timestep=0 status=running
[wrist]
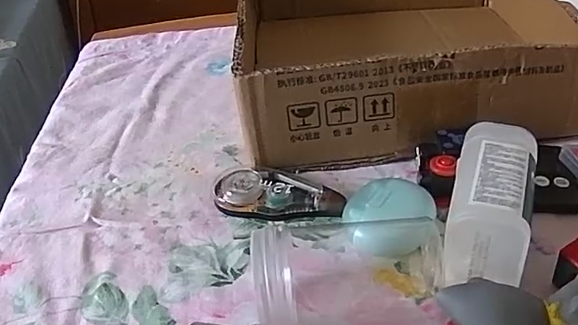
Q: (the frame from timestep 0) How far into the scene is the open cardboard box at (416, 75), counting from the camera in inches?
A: 14.4
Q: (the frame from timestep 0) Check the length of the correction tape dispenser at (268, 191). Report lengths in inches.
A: 3.3
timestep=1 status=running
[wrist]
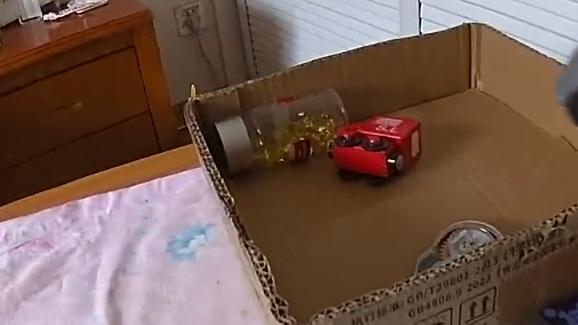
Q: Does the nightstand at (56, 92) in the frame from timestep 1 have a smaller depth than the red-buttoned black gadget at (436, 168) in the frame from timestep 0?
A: No
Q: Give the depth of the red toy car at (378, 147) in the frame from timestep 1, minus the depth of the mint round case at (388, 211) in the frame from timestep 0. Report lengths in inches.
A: 2.2
